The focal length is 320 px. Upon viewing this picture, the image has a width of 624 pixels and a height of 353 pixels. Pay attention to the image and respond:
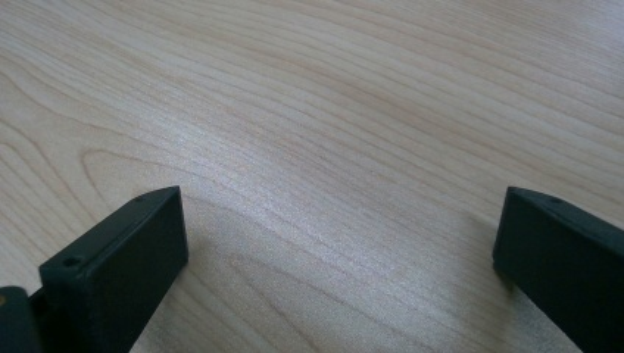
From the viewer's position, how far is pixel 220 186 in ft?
0.353

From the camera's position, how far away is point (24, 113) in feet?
0.397

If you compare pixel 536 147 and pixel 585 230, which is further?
pixel 536 147

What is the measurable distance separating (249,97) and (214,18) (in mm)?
51

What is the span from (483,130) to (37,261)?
0.506 feet

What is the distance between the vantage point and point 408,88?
125 mm

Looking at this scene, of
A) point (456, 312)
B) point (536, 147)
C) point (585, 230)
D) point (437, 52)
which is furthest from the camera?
point (437, 52)

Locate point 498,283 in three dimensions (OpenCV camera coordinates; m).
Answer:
(0.055, 0.031, 0.093)

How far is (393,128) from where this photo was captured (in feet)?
0.385

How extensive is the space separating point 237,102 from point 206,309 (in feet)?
0.243

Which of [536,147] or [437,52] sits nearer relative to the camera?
[536,147]

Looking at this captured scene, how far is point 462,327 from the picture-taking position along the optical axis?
88mm

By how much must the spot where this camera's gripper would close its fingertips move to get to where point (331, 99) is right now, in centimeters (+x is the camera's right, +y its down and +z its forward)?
(-0.1, -3.8, 1.1)

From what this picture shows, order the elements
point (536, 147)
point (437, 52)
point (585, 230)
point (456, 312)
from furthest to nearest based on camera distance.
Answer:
point (437, 52), point (536, 147), point (456, 312), point (585, 230)

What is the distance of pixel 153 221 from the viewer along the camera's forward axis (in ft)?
0.222

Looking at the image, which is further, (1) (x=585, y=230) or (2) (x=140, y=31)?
(2) (x=140, y=31)

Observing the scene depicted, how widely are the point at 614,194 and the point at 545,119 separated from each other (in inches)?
1.30

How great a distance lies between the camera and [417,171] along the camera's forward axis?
0.110 metres

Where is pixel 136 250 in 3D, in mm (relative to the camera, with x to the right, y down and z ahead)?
(-34, 14, 62)

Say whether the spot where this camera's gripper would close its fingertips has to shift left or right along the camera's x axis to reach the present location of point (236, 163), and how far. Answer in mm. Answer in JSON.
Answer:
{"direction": "left", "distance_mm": 35}

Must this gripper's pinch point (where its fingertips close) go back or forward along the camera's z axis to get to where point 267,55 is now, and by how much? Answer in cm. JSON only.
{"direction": "forward", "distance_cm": 2.2}

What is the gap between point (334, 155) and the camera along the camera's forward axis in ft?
0.369

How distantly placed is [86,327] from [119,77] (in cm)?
10.9

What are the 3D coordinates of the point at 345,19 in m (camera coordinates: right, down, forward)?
(0.016, -0.071, 0.144)

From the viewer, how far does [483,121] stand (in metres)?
0.119

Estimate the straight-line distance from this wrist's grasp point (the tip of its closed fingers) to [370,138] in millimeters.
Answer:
26

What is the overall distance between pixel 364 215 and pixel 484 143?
5.3cm
